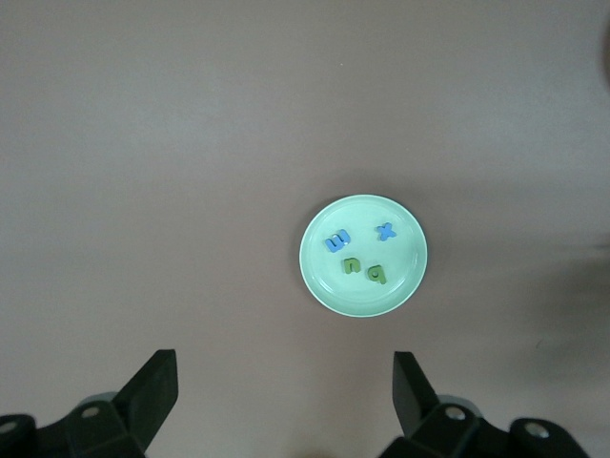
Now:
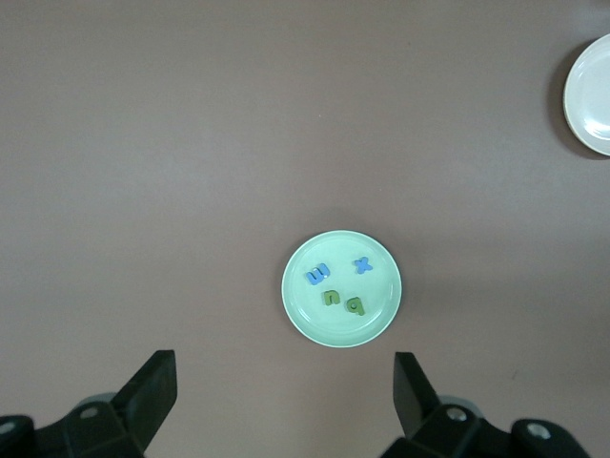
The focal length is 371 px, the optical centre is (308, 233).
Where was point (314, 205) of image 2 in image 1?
[334, 166]
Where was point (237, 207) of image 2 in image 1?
[251, 169]
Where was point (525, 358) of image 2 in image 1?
[552, 327]
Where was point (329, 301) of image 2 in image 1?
[349, 270]
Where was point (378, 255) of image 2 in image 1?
[403, 220]
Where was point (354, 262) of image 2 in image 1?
[376, 228]
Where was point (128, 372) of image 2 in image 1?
[141, 341]
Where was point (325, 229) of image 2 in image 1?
[346, 193]
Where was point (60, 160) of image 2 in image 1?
[53, 117]
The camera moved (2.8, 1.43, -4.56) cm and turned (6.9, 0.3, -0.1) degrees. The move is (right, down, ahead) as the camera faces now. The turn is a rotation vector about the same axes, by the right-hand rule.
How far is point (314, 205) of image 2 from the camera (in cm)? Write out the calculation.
Same point in image 1: (334, 166)
Lens distortion: small
Corrected for the turn = (334, 166) rotated by (-6.9, -0.3, 0.1) degrees = (332, 211)
Parallax in x = 332 - 314 = 18 px
Pixels from centre = 332 - 308 = 24 px
Depth = (focal length * move right - pixels from centre * move ahead) / parallax = (371 * 2.8 - 24 * (-4.56)) / 18 = (1038.8 - (-109.44)) / 18 = 1148.24 / 18 = 63.8 cm
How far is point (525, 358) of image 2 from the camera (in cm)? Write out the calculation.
Same point in image 1: (552, 327)
Lens distortion: small
Corrected for the turn = (552, 327) rotated by (-6.9, -0.3, 0.1) degrees = (558, 376)
Parallax in x = 558 - 525 = 33 px
Pixels from centre = 558 - 308 = 250 px
Depth = (focal length * move right - pixels from centre * move ahead) / parallax = (371 * 2.8 - 250 * (-4.56)) / 33 = (1038.8 - (-1140)) / 33 = 2178.8 / 33 = 66.0 cm
